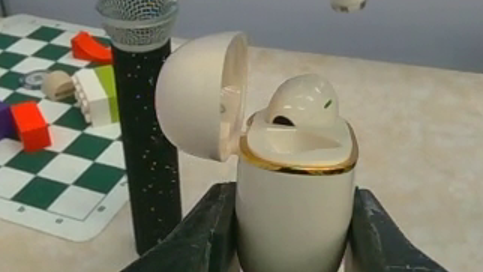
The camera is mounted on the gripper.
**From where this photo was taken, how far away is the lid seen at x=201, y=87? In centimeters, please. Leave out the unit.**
11.2

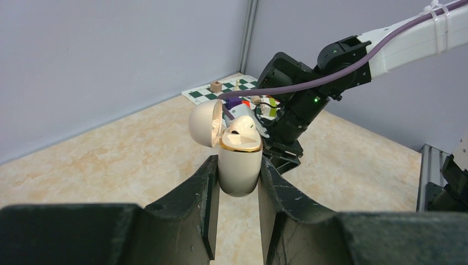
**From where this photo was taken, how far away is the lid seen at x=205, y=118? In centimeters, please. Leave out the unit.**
11.2

